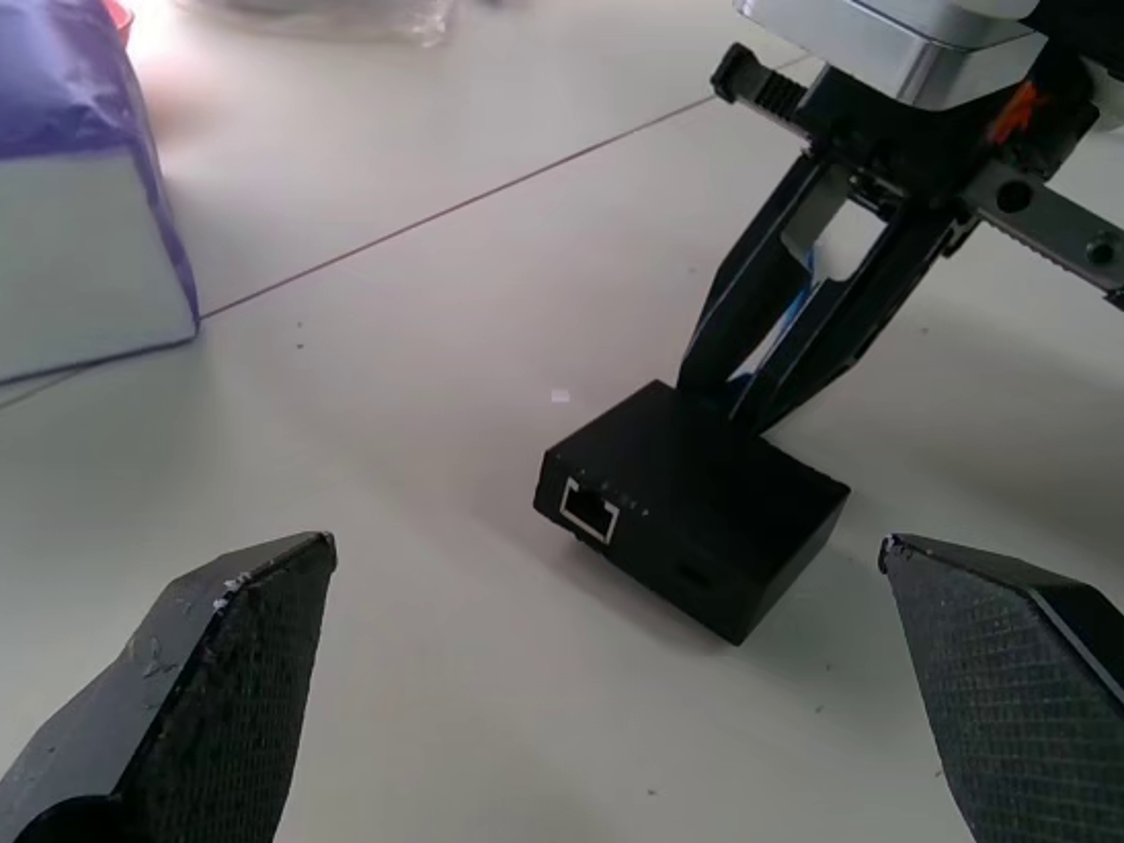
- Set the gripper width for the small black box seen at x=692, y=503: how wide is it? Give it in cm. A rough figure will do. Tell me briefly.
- About 6 cm, judging by the image.
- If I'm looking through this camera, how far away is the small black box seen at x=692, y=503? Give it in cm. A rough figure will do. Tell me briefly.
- About 17 cm.
